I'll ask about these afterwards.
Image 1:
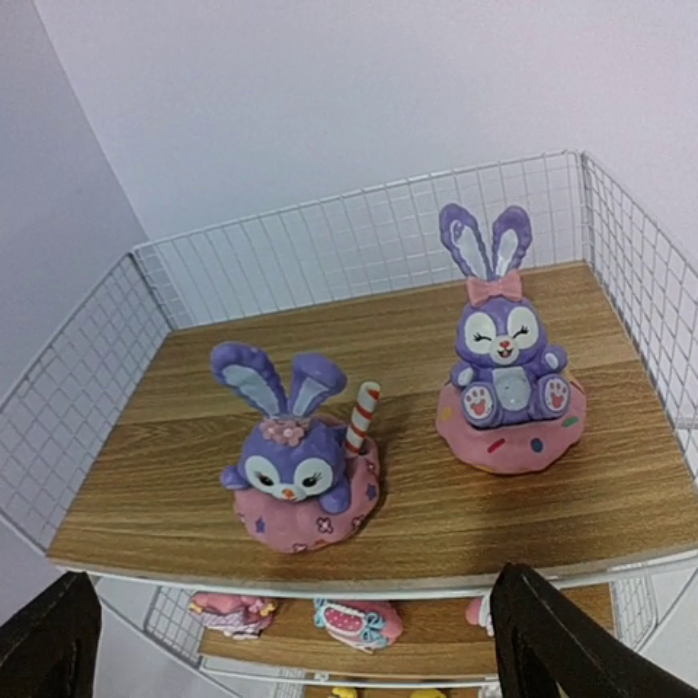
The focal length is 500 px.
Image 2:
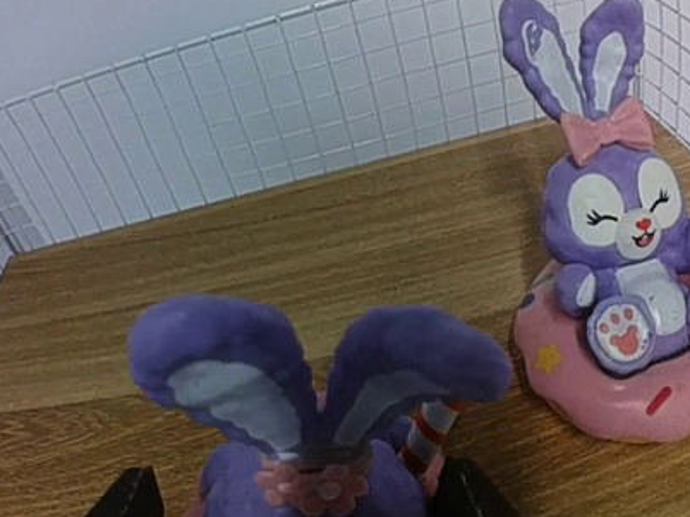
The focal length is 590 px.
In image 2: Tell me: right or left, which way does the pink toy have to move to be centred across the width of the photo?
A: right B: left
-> B
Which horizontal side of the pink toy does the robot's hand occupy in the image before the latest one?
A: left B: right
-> B
